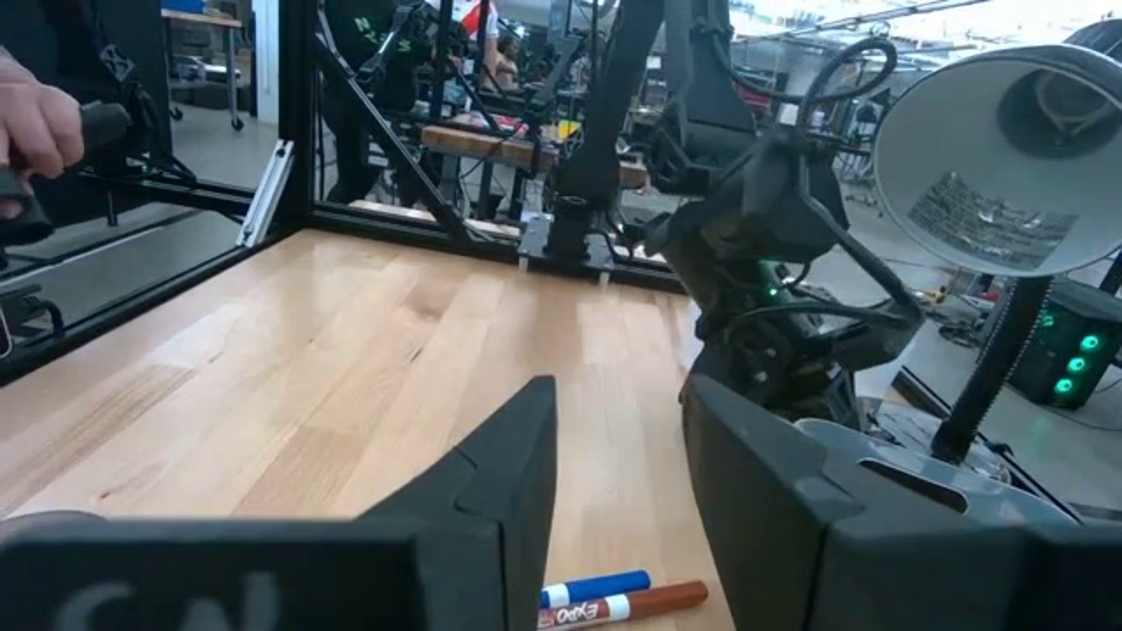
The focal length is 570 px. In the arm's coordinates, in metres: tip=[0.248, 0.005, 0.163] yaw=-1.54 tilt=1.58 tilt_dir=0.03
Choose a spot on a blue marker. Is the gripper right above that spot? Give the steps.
Blue marker: at (593, 593)
Spot straight below the gripper: below the image
Gap right in the image ≈ 0.044 m
Gap up in the image ≈ 0.127 m
Image right, in the arm's axes = (cos(yaw), sin(yaw)) = (cos(-1.54), sin(-1.54)) = (0.031, -1.000)
Image up, in the arm's axes = (-sin(yaw), cos(yaw)) = (1.000, 0.031)
Move = gap right × image right + gap up × image up = 0.044 × (0.031, -1.000) + 0.127 × (1.000, 0.031) = (0.128, -0.040) m
Goal = tip + move = (0.248, 0.005) + (0.128, -0.040) = (0.376, -0.035) m
Distance to move = √(0.128² + (-0.040)²) = 0.134 m
Lined up (within 0.02 m)? 0.134 ≥ 0.02, so no
